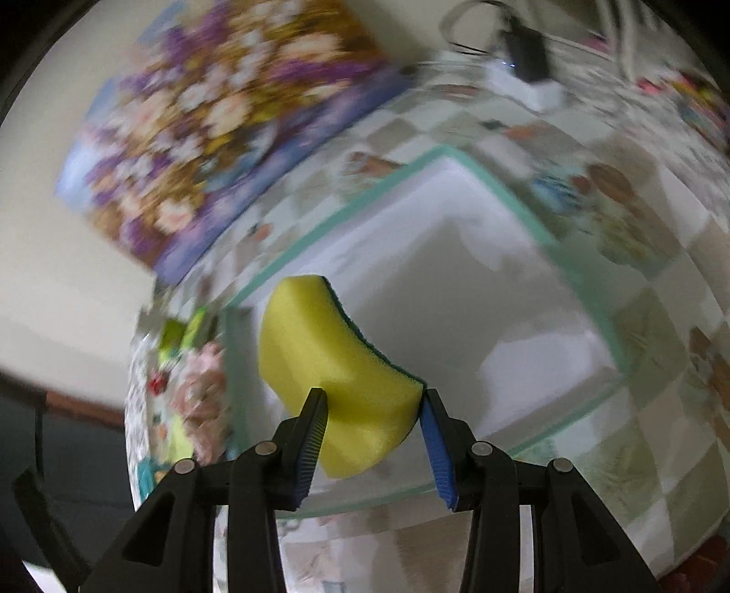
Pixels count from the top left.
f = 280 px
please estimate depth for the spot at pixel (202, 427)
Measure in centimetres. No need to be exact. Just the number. 22
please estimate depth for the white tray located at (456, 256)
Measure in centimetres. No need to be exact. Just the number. 20
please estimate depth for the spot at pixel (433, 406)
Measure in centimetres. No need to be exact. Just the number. 10
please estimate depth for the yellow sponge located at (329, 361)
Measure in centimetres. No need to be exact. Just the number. 12
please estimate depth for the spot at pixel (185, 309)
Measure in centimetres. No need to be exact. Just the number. 44
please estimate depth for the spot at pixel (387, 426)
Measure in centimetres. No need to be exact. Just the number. 11
